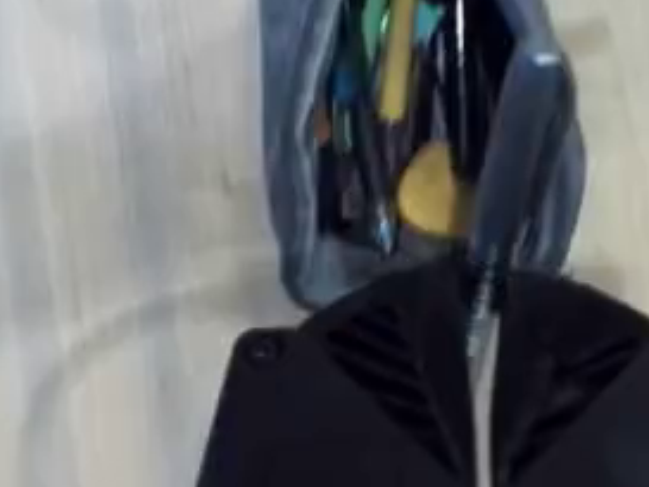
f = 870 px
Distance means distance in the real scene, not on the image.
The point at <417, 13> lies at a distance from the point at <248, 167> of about 4 inches.
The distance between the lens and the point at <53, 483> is 15 inches.
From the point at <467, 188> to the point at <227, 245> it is 4 inches.
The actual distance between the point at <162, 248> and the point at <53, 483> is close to 4 inches.
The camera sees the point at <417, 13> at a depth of 13 inches.
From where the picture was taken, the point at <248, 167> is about 14 inches away.
